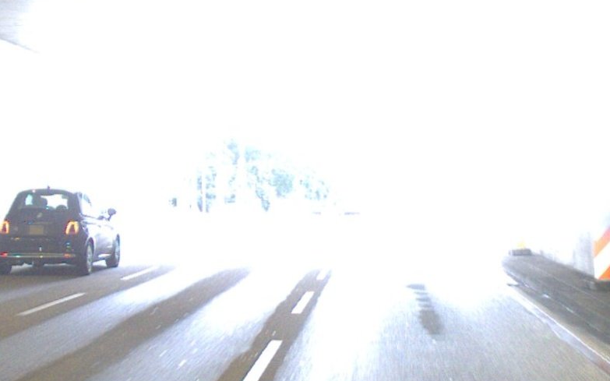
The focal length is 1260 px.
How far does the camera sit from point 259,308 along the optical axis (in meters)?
16.1

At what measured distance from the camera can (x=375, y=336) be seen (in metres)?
12.8

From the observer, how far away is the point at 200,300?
1721 centimetres

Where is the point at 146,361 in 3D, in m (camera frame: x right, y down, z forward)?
(-1.38, 1.43, 11.23)

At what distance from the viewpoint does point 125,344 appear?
12552 mm

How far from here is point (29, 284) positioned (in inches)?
791

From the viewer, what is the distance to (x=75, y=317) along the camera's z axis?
15.0m

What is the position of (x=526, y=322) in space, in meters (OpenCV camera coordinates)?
(2.49, 1.41, 13.99)

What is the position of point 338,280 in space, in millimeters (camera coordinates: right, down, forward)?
(552, 1383, 20354)

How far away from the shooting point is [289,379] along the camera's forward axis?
10156mm

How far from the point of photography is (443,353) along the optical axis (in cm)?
1144

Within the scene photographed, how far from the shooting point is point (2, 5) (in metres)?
25.9
